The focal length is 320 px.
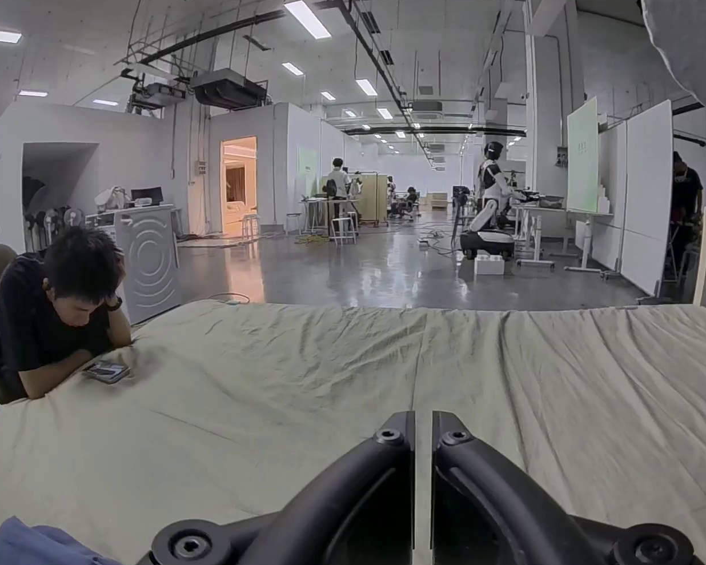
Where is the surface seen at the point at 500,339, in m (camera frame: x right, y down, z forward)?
(0.358, 0.144, 0.738)

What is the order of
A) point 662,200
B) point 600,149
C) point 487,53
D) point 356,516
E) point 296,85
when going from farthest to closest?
point 296,85, point 487,53, point 600,149, point 662,200, point 356,516

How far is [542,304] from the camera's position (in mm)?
2303

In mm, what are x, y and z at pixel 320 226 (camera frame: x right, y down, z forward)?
(-699, -1148, 6710)

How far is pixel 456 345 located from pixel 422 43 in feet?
24.755

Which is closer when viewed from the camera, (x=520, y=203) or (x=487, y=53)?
(x=520, y=203)

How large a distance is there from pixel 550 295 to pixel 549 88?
14.604ft

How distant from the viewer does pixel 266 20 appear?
12.529ft

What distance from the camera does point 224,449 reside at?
439mm

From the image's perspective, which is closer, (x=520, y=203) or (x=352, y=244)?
(x=520, y=203)

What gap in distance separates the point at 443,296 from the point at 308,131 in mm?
5965

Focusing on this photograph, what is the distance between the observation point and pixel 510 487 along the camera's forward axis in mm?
59

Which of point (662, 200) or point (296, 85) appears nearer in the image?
point (662, 200)

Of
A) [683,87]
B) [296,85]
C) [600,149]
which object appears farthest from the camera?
[296,85]

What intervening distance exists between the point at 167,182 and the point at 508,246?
23.162 feet

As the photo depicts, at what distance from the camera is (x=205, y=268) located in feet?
14.496

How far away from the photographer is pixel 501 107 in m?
6.033

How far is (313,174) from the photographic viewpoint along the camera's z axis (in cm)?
742.3

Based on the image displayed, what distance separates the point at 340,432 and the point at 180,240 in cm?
738.2

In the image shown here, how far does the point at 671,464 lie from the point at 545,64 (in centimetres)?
659.6

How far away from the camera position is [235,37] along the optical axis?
5438 millimetres

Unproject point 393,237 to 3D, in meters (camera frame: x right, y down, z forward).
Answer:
(0.734, -0.825, 5.875)

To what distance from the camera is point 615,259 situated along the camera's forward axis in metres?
2.764
